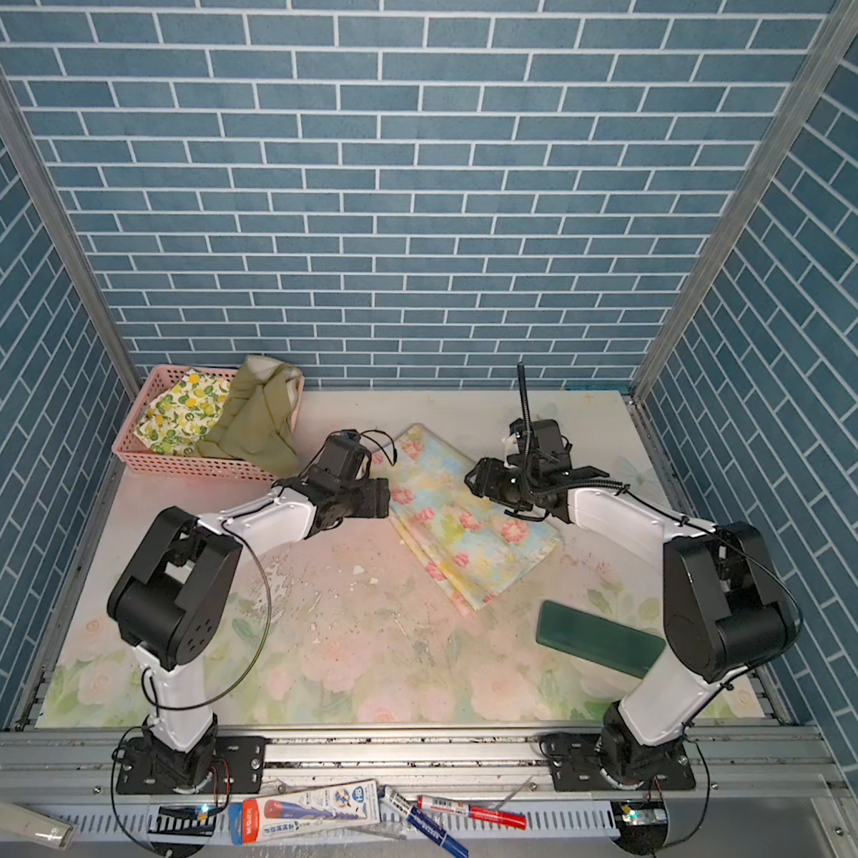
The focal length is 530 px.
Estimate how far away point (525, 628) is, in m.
0.886
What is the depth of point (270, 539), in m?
0.622
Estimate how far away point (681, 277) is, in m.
1.065
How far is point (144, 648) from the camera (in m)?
0.525
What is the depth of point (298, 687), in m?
0.824
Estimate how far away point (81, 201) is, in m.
0.933
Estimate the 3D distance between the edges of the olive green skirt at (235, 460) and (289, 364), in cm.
24.3
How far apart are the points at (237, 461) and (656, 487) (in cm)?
84.7
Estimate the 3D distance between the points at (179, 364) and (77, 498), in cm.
36.6
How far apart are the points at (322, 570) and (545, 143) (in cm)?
81.5
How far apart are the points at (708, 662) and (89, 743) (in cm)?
82.5
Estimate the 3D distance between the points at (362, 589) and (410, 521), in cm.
15.7
